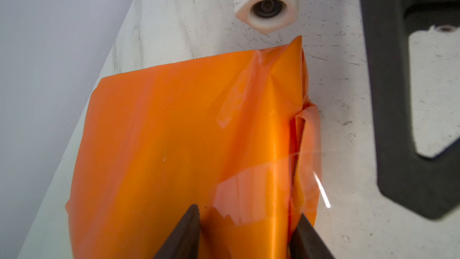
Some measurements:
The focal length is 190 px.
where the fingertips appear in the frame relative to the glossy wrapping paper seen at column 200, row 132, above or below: Below
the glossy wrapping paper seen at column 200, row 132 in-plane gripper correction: Left 2.7 cm and up 2.6 cm
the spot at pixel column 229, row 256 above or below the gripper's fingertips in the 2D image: Below
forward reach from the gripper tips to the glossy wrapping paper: 3.3 cm
